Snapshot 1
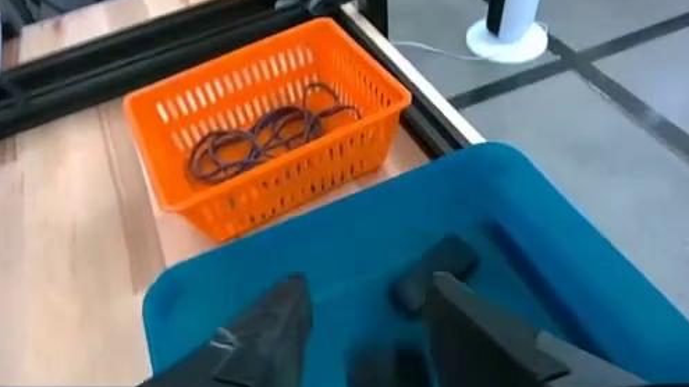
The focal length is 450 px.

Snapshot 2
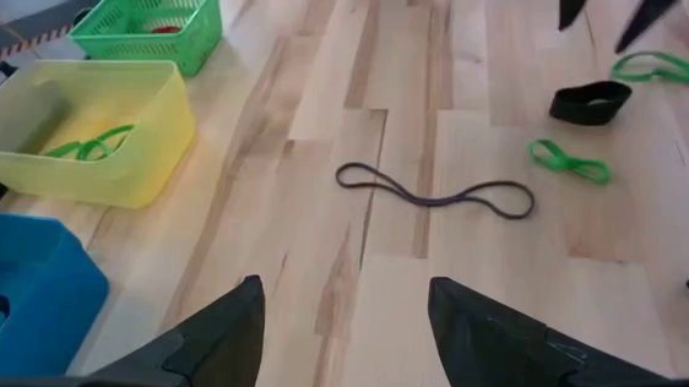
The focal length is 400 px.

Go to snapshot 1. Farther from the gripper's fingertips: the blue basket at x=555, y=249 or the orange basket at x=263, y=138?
orange basket

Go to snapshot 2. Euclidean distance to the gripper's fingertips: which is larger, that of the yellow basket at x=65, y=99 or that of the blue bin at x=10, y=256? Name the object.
yellow basket

